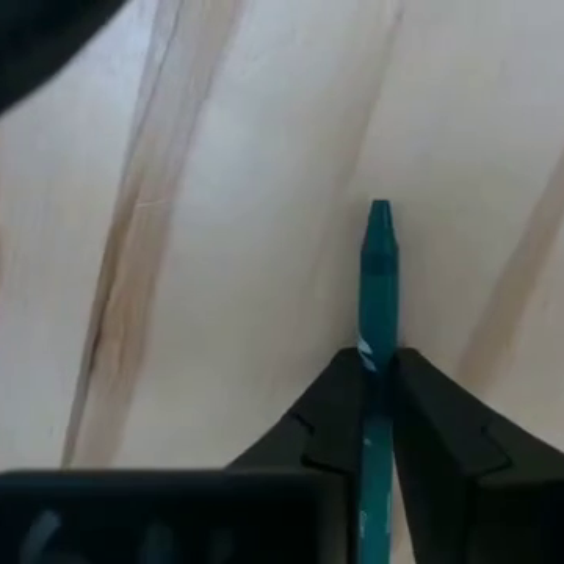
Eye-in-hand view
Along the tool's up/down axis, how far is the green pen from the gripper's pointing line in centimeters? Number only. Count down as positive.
-2.8
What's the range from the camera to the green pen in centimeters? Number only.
9.5
